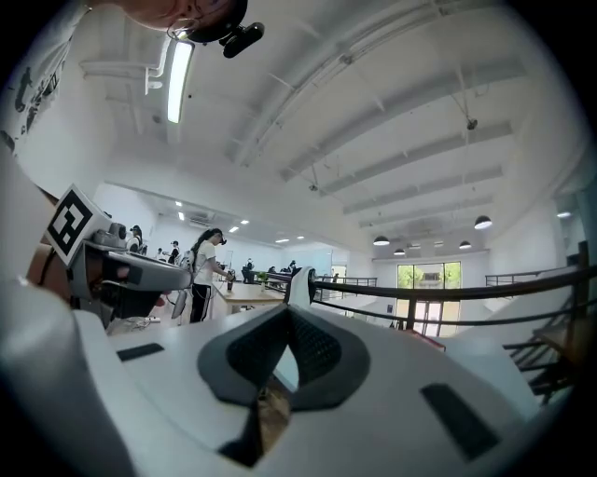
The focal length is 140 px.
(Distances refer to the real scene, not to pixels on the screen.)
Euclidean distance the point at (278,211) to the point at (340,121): 2.51 metres.
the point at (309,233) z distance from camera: 4.25 metres.
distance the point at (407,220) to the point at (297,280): 5.41 metres.
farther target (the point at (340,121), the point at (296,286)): The point at (340,121).
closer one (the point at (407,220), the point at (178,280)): The point at (178,280).
